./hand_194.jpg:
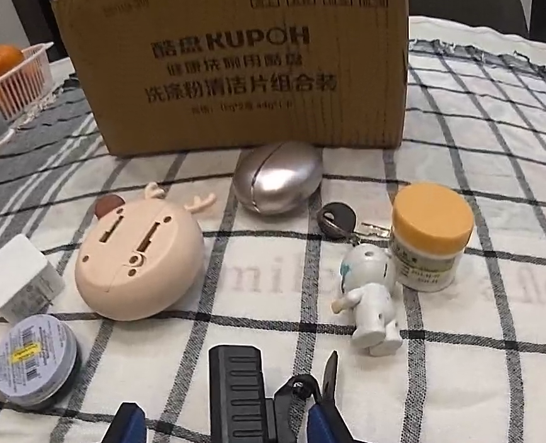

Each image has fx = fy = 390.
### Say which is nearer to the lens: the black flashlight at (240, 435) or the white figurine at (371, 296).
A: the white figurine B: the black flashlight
B

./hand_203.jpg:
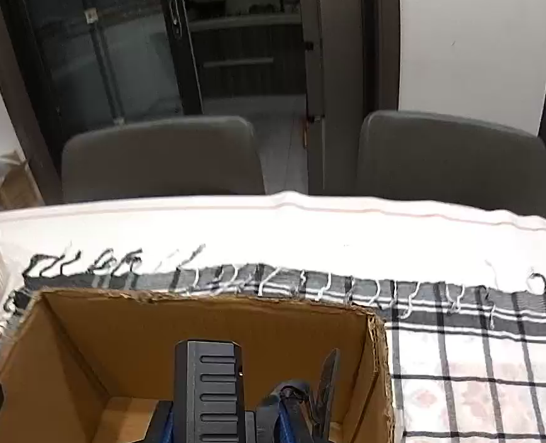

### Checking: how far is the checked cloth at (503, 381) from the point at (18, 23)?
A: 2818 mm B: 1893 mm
B

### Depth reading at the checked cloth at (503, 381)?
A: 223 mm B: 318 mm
B

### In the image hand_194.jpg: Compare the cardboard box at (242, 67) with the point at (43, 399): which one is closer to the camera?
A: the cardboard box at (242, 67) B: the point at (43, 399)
B

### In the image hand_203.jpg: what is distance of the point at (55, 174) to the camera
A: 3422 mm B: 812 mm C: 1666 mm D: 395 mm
C

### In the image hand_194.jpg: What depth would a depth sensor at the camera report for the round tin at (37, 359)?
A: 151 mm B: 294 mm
A

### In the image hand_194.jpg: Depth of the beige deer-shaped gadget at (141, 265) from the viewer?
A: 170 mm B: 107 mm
A

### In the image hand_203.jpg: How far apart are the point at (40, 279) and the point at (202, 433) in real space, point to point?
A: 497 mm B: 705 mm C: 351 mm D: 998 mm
A

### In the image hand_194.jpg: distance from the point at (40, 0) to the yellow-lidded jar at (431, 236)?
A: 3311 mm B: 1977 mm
B

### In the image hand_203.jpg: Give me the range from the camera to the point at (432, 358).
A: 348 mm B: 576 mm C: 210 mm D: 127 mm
A

